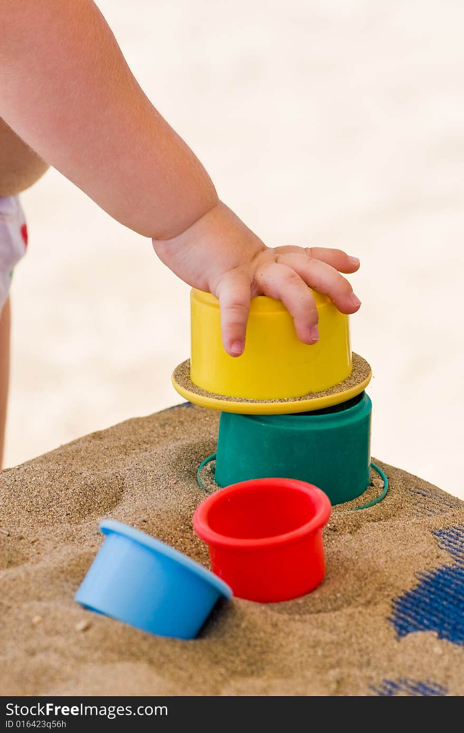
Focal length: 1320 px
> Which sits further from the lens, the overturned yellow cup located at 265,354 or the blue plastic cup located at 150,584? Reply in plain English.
Between the overturned yellow cup located at 265,354 and the blue plastic cup located at 150,584, the one that lies farther from the camera is the overturned yellow cup.
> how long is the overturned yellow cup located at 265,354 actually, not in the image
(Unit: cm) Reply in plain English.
At its longest, the overturned yellow cup located at 265,354 measures roughly 8.4 cm.
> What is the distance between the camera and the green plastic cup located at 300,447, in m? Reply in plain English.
Relative to the camera, the green plastic cup located at 300,447 sits at a depth of 0.625 m.
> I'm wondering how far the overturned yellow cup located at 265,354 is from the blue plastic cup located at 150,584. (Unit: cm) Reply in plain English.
The direct distance between the blue plastic cup located at 150,584 and the overturned yellow cup located at 265,354 works out to 14.9 cm.
